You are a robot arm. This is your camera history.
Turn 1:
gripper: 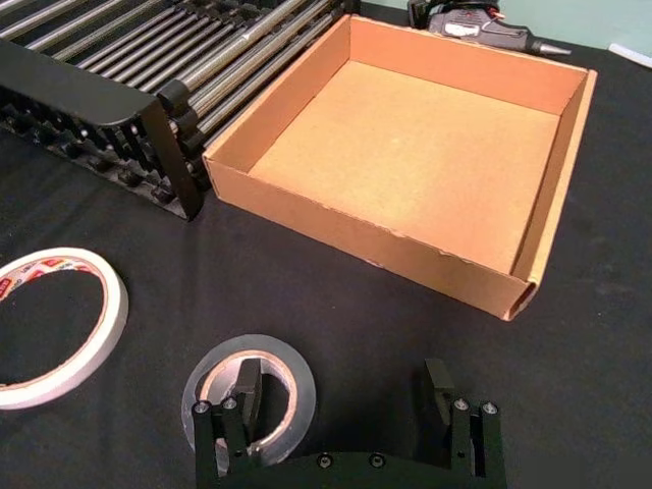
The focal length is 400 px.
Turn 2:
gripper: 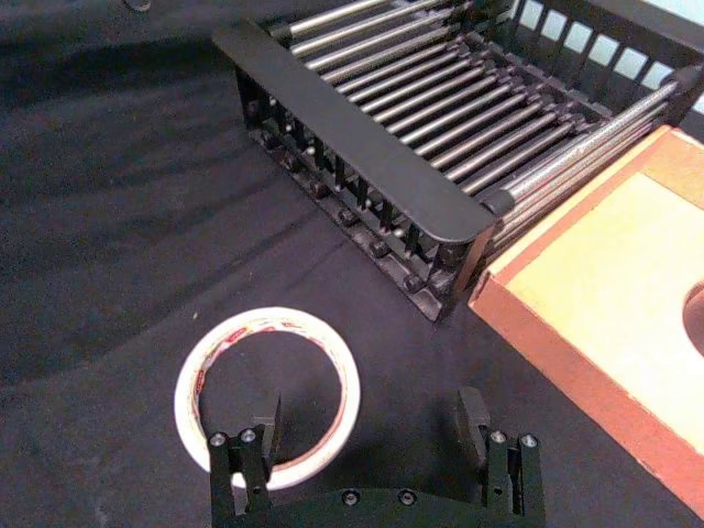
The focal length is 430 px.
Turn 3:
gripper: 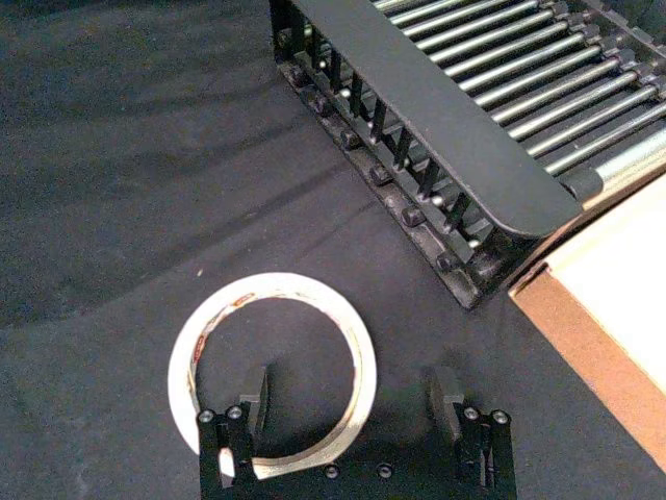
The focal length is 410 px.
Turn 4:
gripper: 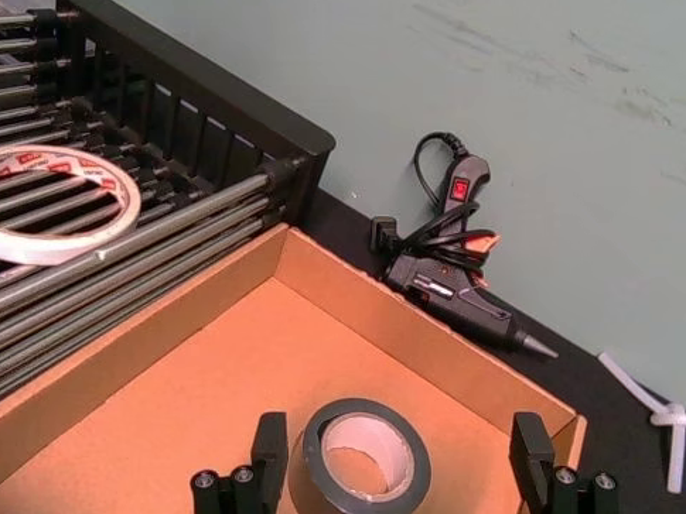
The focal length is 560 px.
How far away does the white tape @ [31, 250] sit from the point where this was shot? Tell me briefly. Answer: That's 286 mm.
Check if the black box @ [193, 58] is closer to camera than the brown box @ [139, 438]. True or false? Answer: False
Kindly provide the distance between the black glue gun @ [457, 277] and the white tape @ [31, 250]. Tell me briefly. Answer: Straight line: 239 mm.
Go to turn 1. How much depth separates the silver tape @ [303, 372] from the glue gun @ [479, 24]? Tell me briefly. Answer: Estimated 157 mm.
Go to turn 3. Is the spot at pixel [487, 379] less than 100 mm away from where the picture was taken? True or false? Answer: False
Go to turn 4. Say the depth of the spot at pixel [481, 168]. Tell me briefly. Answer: It's 359 mm away.
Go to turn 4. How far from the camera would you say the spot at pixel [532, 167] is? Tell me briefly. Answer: 356 mm, roughly.
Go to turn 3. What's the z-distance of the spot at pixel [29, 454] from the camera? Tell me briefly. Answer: Roughly 174 mm from the viewpoint.
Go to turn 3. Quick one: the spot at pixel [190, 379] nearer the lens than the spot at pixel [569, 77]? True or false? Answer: True
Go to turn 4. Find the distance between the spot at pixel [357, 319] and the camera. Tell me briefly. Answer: Around 331 mm.
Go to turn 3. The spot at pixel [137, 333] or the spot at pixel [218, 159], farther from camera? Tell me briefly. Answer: I think the spot at pixel [218, 159].
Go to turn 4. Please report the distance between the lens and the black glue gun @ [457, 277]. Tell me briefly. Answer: About 356 mm.
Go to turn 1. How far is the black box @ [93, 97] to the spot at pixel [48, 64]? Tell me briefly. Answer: approx 51 mm
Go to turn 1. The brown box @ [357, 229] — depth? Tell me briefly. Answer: I'd say 222 mm.
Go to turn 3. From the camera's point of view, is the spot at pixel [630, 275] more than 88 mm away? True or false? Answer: True
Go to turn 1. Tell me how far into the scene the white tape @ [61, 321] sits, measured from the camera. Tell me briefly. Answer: About 227 mm from the camera.
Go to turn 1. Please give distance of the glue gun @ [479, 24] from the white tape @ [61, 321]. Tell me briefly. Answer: About 389 mm.
